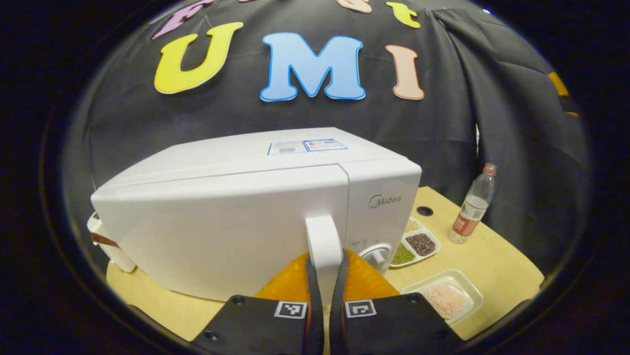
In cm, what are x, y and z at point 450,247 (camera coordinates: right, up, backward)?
(32.9, -19.9, -30.3)

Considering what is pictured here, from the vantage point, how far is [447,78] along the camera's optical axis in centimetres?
53.0

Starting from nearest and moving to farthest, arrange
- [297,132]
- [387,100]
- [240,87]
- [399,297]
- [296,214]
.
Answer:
1. [399,297]
2. [296,214]
3. [297,132]
4. [240,87]
5. [387,100]

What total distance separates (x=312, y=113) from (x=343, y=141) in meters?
0.347

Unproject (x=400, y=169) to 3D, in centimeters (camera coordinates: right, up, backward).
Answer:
(7.0, 0.7, -13.2)

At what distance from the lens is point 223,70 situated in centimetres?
40.0

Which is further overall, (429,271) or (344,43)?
(344,43)

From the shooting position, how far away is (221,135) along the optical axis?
0.476 m

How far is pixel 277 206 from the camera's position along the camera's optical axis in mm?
127

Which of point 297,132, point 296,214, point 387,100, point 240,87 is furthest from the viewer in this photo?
point 387,100

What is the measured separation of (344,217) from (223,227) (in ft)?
0.335

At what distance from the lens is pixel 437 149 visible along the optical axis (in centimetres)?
66.4

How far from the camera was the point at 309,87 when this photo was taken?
0.492 m

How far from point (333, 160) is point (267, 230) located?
8.9cm

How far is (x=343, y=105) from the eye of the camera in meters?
0.539

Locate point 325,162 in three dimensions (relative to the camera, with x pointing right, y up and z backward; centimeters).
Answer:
(0.9, 1.5, -15.3)

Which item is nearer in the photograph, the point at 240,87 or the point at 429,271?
the point at 429,271

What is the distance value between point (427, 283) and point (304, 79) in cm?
68.9

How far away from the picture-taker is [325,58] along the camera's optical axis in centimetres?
46.1

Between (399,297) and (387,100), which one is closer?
(399,297)

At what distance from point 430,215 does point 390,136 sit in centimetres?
36.7

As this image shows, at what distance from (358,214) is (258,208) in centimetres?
8.1

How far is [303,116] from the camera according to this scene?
526 millimetres
